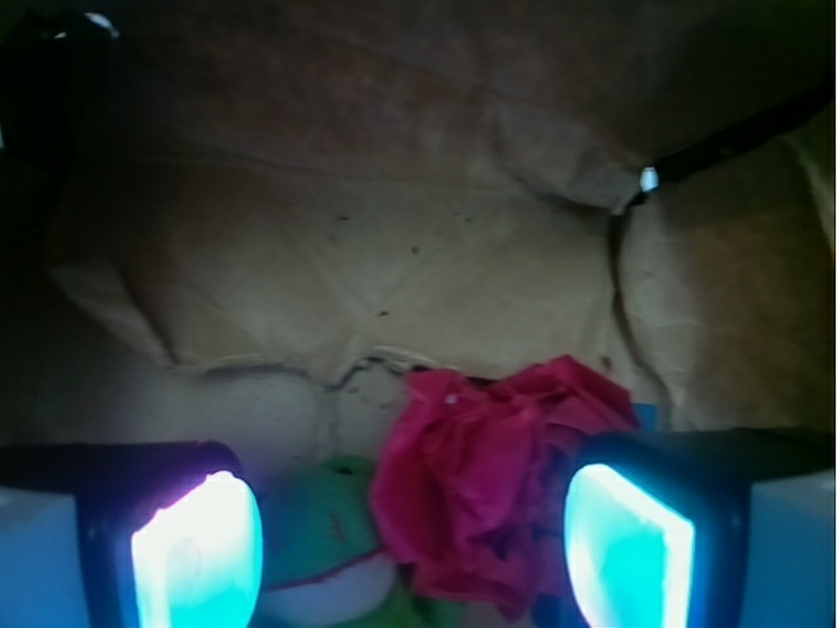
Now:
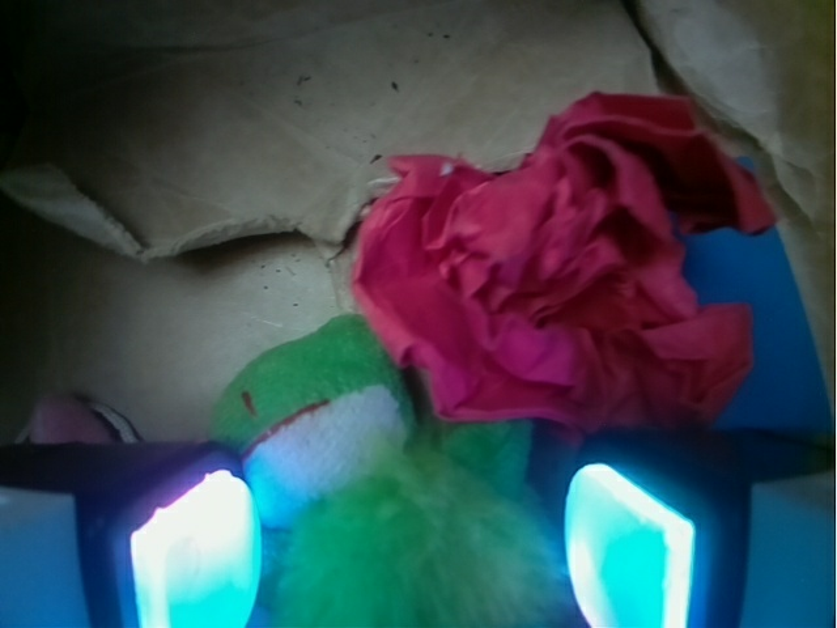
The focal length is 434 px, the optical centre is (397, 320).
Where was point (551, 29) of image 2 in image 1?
[548, 248]
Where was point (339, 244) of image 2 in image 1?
[333, 386]
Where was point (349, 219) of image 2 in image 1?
[348, 367]
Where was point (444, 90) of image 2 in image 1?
[453, 273]
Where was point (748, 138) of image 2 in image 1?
[660, 383]
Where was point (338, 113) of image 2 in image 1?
[362, 262]
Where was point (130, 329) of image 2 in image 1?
[123, 400]
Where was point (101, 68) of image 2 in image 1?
[160, 147]
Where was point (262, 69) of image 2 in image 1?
[308, 199]
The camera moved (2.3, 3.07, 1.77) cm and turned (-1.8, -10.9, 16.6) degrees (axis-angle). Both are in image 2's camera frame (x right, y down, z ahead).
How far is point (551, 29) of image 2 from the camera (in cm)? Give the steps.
Match in image 1: (548, 248)
Lens distortion: too large to triangulate
Depth by eye ≈ 10.2 cm
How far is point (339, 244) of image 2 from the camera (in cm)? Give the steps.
Match in image 1: (333, 386)
Lens distortion: small
Corrected for the turn = (333, 386) rotated by (1.8, 10.9, -16.6) degrees = (434, 375)
Shift in y = 375 - 244 = 131 px
Pixels from centre = 375 - 320 = 55 px
Depth = (focal length × move down - pixels from centre × move ahead) / shift = (434 × 3.07 - 55 × 1.77) / 131 = (1332.38 - 97.35) / 131 = 1235.03 / 131 = 9.4 cm
